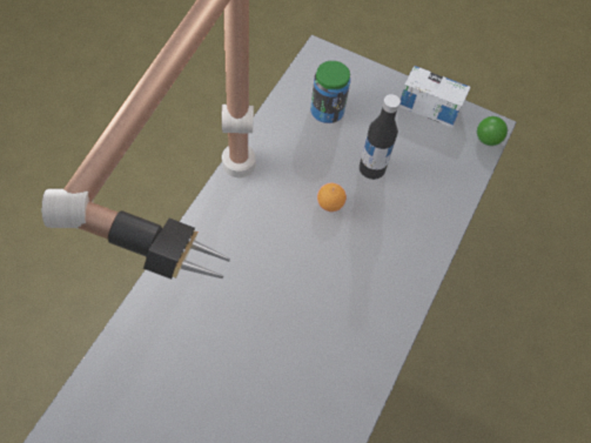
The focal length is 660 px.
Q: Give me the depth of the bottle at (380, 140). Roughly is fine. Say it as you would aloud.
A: One hundred thirty-four centimetres
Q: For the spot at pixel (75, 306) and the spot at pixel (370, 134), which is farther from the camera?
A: The spot at pixel (75, 306)
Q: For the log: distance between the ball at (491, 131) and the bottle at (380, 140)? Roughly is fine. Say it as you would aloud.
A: Twenty-nine centimetres
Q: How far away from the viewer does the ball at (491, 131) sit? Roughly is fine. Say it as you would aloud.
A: One hundred forty-seven centimetres
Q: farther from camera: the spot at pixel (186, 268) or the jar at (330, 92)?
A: The jar at (330, 92)
